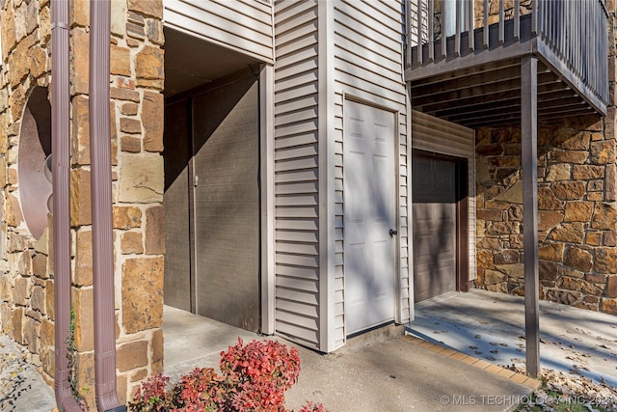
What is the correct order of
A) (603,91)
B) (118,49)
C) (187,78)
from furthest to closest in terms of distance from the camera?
(603,91)
(187,78)
(118,49)

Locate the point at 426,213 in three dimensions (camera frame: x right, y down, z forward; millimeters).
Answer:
(1543, 101, 5422)

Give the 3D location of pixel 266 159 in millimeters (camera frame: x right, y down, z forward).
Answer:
(-351, -387, 3475)

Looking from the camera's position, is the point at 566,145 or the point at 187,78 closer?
the point at 187,78

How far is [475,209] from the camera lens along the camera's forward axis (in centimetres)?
610

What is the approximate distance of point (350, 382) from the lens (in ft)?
9.18

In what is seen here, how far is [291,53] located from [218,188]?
140 centimetres

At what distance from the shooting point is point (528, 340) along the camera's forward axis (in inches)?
121

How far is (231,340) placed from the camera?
11.3 feet

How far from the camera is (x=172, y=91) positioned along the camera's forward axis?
425cm

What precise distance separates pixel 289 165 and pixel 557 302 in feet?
13.9

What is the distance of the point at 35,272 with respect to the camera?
277 cm

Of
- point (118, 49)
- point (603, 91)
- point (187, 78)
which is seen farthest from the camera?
point (603, 91)

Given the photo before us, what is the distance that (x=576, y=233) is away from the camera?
5227 millimetres

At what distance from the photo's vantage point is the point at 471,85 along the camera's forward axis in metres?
3.92

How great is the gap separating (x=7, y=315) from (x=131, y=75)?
92.5 inches

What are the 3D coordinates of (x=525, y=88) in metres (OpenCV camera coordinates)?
(1.65, -0.89, 3.14)

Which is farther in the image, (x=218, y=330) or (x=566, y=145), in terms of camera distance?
(x=566, y=145)

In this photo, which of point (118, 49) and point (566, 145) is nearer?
point (118, 49)

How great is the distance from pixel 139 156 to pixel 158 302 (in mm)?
857

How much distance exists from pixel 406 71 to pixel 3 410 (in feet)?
12.9

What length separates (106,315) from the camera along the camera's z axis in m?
2.14

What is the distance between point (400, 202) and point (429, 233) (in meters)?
1.77
